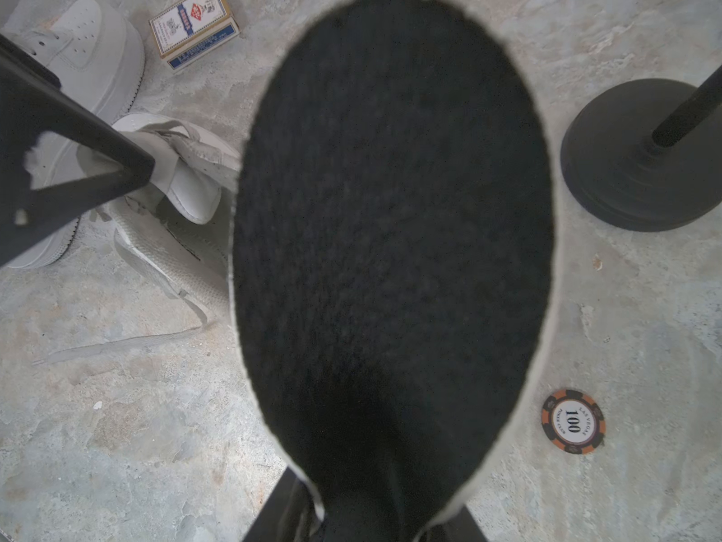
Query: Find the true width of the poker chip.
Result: 4.0 centimetres
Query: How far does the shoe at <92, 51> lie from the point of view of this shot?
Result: 31.1 centimetres
